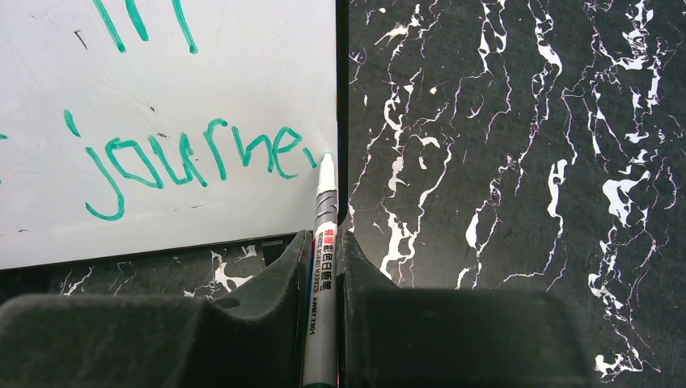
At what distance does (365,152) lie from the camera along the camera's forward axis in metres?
0.273

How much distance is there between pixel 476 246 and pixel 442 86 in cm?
13.7

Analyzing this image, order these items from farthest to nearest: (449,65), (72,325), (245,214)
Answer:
(449,65) > (245,214) > (72,325)

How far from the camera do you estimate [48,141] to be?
0.159 m

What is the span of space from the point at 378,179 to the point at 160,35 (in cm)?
17.1

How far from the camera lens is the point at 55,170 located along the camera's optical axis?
0.552 ft

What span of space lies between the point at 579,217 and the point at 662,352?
0.108 m

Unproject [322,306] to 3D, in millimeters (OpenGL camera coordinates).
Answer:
(-6, -33, -107)

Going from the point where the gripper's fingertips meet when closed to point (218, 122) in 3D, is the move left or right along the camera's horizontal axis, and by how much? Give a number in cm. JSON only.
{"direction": "left", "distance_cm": 5.2}

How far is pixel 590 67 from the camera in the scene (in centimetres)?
31.8

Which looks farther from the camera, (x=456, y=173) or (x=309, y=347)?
(x=456, y=173)

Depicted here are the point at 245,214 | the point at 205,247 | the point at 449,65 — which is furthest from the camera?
the point at 449,65

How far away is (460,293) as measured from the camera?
1.31 inches

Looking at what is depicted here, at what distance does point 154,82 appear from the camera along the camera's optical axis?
15.0 cm

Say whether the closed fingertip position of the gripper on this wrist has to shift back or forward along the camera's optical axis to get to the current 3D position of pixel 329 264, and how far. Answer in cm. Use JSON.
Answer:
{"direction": "back", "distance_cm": 2.4}

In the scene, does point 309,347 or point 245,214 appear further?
point 245,214

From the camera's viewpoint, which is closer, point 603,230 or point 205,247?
point 205,247

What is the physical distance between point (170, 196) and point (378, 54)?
0.207 m

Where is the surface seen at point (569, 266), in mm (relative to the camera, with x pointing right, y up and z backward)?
(170, -52, -262)

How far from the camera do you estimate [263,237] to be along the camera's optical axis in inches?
8.72

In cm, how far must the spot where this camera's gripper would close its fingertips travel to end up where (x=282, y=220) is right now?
7.3

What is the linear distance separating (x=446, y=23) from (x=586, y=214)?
20.3 cm

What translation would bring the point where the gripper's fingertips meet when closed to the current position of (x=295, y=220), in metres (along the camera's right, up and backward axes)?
(-0.022, 0.004, -0.069)

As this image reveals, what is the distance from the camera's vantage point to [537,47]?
0.319 metres

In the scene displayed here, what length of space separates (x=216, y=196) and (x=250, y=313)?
5.48 inches

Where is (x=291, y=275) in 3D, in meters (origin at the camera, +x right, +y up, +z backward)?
(-0.014, -0.021, -0.096)

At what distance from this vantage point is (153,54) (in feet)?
0.468
